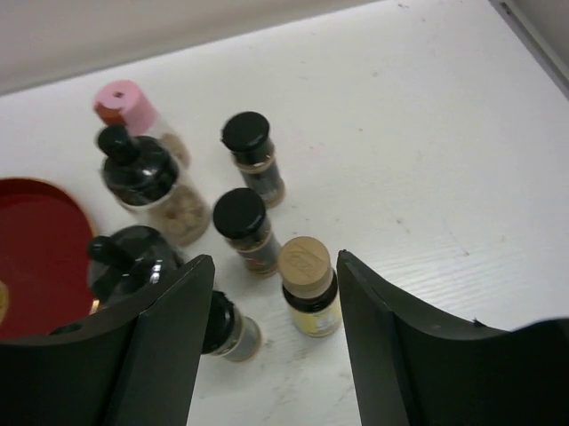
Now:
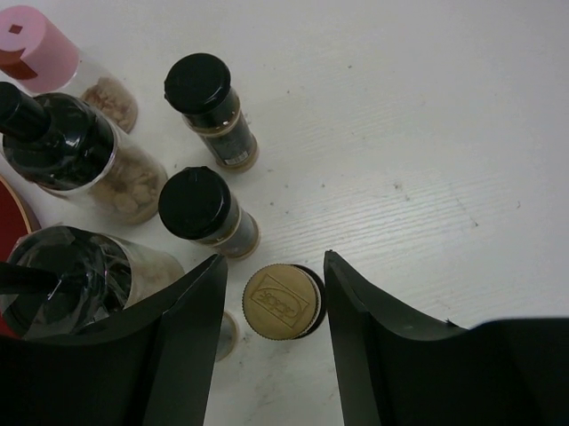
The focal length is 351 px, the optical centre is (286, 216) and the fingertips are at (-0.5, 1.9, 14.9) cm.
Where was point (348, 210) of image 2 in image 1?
[357, 239]
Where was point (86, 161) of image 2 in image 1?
[157, 185]
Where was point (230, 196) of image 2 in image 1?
[265, 213]
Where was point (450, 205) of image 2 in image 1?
[444, 237]
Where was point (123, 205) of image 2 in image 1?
[173, 228]
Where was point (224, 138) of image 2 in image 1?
[260, 175]
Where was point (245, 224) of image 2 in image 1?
[273, 242]
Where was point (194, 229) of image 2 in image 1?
[235, 230]
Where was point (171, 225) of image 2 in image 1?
[219, 226]
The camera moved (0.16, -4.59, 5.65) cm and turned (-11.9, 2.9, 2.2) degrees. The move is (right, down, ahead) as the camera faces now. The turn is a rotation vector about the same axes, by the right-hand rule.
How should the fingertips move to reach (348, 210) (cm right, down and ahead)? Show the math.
In image 1: (357, 239)
Lens distortion: small
With the camera's turn undone = (357, 239) rotated by (11.9, -2.9, -2.2) degrees = (339, 163)
Disparity in y = 163 − 210 = -47 px
Pixels from centre = 163 − 216 = -53 px
Depth = (focal length × move down − pixels from centre × move ahead) / disparity = (351 × (-4.59) − (-53) × 5.65) / (-47) = (-1611.09 − (-299.45)) / (-47) = -1311.64 / (-47) = 27.9 cm
Right of the camera = (x − centre x) × depth / focal length = (348 − 286) × 27.9 / 351 = 4.9 cm
Down from the camera = (y − centre y) × depth / focal length = (210 − 216) × 27.9 / 351 = -0.5 cm
From the fingertips = (right, down, depth) − fingertips = (4.9, -0.5, 27.9) − (-0.5, 1.9, 14.9) = (5.4, -2.4, 13.0) cm
Would the fingertips close on that exact spot? no
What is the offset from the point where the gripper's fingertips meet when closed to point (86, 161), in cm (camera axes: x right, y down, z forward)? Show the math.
In image 1: (157, 185)
Lens distortion: small
With the camera's turn undone = (157, 185) rotated by (11.9, -2.9, -2.2) degrees = (128, 113)
Disparity in y = 113 − 161 = -48 px
Pixels from centre = 113 − 216 = -103 px
Depth = (focal length × move down − pixels from centre × move ahead) / disparity = (351 × (-4.59) − (-103) × 5.65) / (-48) = (-1611.09 − (-581.95)) / (-48) = -1029.14 / (-48) = 21.4 cm
Right of the camera ≈ -12.3 cm
Down from the camera ≈ -3.4 cm
From the fingertips = (right, down, depth) − fingertips = (-12.3, -3.4, 21.4) − (-0.5, 1.9, 14.9) = (-11.8, -5.3, 6.5) cm
Would the fingertips close on that exact spot? no
